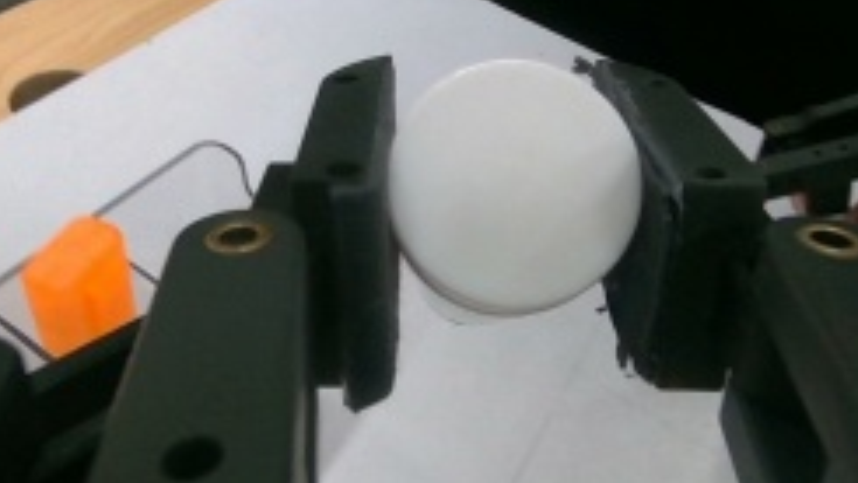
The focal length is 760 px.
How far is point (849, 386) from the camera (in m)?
0.060
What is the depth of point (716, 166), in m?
0.087
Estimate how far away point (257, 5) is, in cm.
48.3
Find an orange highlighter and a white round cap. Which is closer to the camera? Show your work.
Orange highlighter: pixel (89, 274), depth: about 19.7 cm
White round cap: pixel (516, 176), depth: about 9.6 cm
Compare the depths: 9.6 < 19.7
Closer to the camera: white round cap
